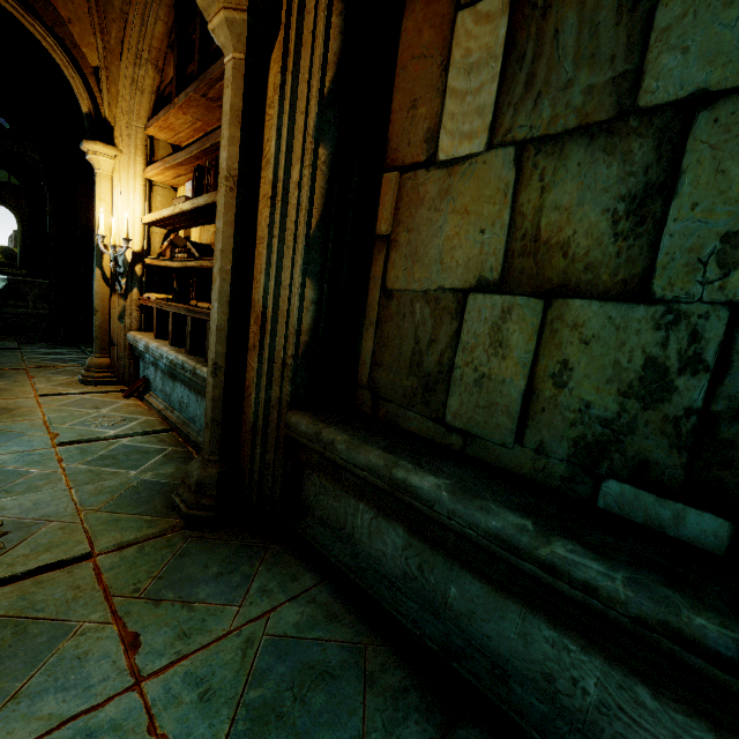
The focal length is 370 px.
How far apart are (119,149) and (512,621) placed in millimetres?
6481

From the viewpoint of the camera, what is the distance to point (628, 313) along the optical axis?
1.52 metres

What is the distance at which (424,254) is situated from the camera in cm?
223

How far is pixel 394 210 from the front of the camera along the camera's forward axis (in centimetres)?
239

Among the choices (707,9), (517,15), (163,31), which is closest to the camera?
(707,9)

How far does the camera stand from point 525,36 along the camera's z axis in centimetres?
179

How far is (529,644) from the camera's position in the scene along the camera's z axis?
1.51 meters

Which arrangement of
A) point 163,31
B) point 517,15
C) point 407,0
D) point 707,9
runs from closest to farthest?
1. point 707,9
2. point 517,15
3. point 407,0
4. point 163,31

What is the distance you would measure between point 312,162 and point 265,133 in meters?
0.39

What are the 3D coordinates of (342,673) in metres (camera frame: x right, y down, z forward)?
(-0.12, 1.32, 1.61)

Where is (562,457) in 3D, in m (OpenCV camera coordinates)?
(0.90, 0.41, 1.71)

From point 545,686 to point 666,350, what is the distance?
1.41 meters

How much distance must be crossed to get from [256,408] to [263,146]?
1671 millimetres

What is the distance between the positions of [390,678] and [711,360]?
182 centimetres

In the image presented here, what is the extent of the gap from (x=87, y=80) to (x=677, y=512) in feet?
23.4

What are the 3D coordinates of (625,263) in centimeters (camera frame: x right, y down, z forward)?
(106, -44, 153)

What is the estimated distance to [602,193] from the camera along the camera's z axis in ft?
5.18

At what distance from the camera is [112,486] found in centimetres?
277

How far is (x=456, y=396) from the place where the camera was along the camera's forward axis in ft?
6.88

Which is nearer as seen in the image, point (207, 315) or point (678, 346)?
point (678, 346)

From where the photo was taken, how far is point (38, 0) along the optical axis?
4.26m

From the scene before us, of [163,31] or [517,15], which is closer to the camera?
[517,15]

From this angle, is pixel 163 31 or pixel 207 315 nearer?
pixel 207 315
